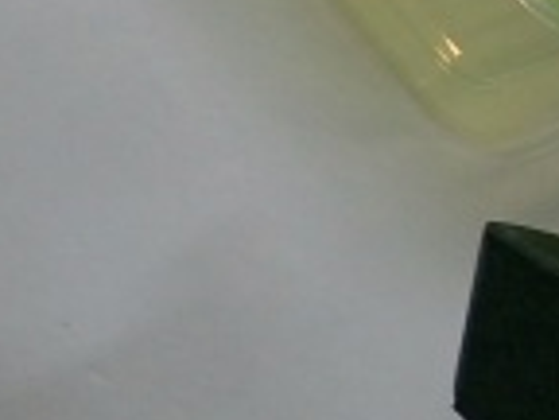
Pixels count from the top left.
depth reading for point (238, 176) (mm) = 176
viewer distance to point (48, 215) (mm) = 149
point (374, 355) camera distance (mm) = 164
